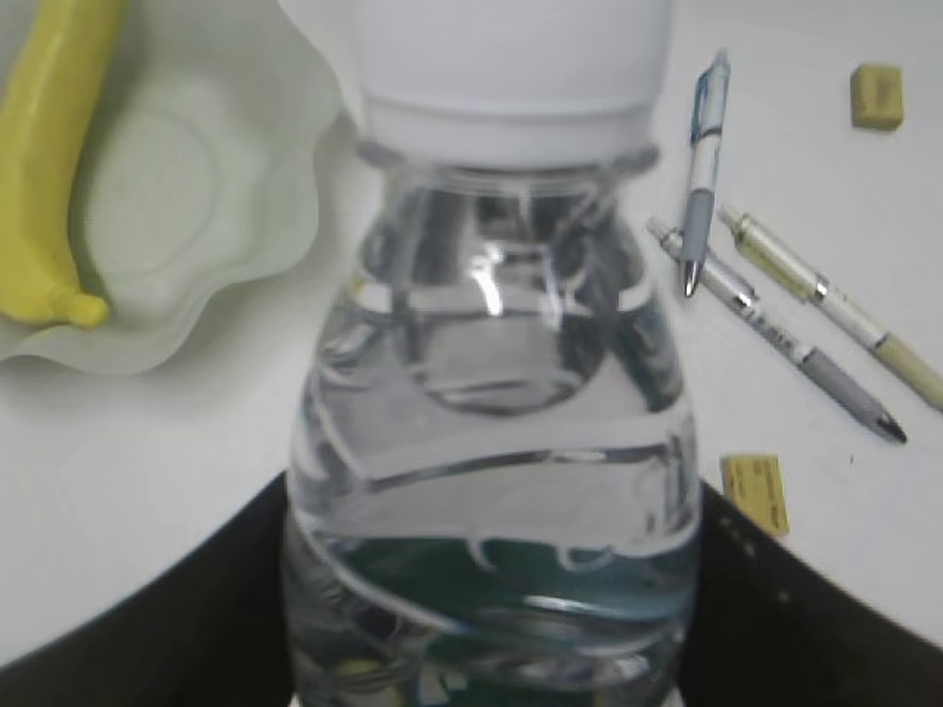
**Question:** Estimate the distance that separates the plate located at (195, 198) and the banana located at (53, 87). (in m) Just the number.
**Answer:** 0.072

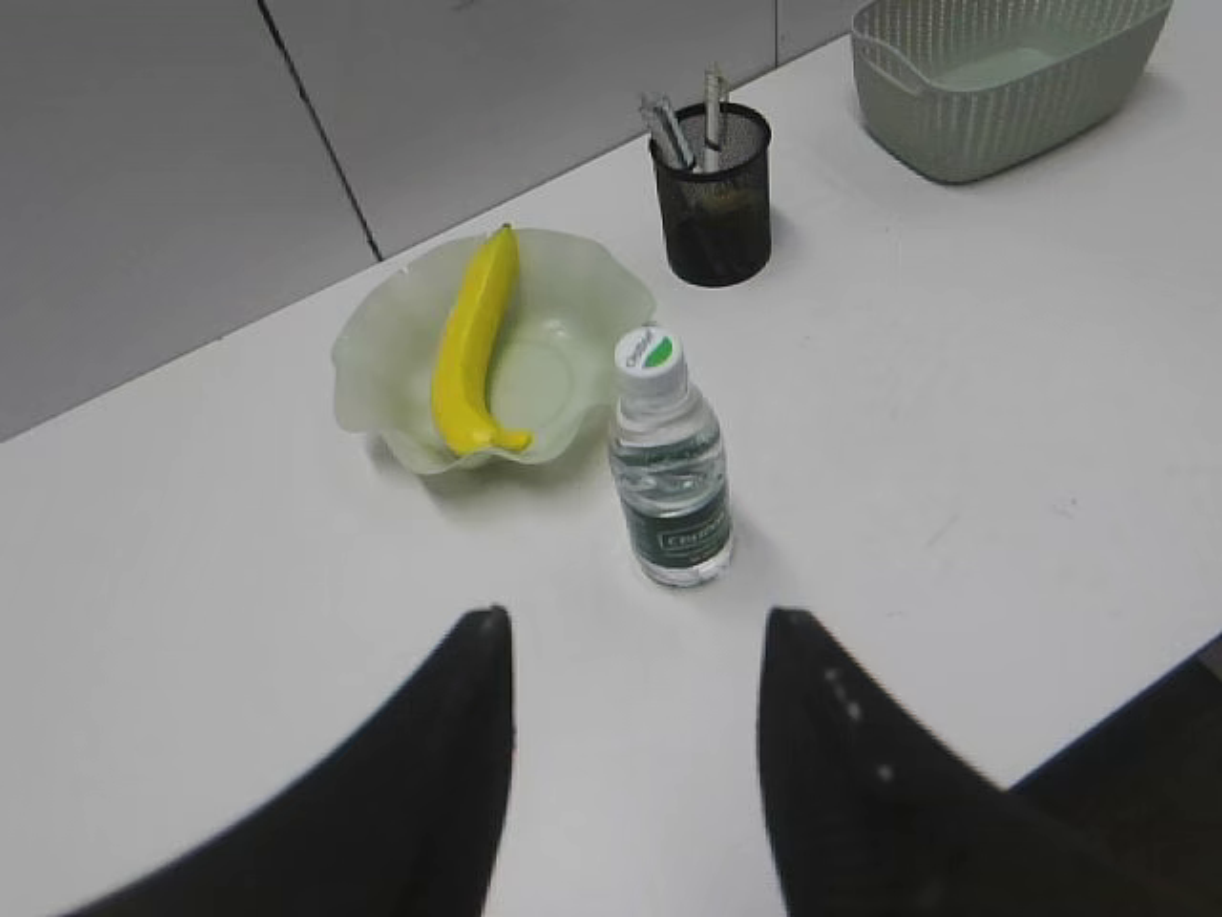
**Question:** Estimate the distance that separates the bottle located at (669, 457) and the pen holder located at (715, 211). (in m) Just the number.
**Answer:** 0.254

